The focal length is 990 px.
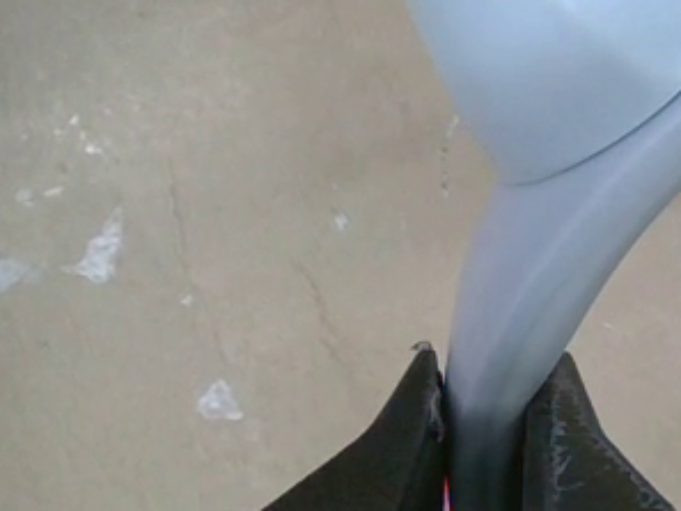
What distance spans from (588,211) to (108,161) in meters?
0.298

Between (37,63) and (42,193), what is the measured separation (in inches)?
1.83

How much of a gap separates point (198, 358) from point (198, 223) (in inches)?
2.06

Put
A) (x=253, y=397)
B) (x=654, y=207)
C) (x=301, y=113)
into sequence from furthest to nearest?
(x=253, y=397), (x=301, y=113), (x=654, y=207)

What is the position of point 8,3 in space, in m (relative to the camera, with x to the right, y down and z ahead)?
(-0.111, -0.087, 0.365)

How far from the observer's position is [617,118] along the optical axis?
95 millimetres

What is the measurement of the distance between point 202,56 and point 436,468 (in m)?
0.286

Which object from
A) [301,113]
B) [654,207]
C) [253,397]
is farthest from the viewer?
[253,397]

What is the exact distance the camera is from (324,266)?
1.243ft

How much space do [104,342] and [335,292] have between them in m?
0.087

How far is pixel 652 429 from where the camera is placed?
383 mm

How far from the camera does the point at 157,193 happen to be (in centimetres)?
37.8

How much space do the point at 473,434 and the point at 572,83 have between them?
0.126ft

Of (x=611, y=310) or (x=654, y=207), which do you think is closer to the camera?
(x=654, y=207)

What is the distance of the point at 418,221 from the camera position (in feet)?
1.216

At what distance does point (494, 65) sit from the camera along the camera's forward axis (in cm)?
10.1

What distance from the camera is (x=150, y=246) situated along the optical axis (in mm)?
383

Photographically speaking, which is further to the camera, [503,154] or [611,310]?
[611,310]

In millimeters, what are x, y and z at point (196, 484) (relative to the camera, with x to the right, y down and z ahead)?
(-53, 88, 408)

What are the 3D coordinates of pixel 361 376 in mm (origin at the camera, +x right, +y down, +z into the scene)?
(10, 46, 389)

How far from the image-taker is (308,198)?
0.372 m

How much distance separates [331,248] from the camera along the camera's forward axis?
37.7 cm

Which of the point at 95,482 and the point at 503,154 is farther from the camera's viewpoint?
the point at 95,482
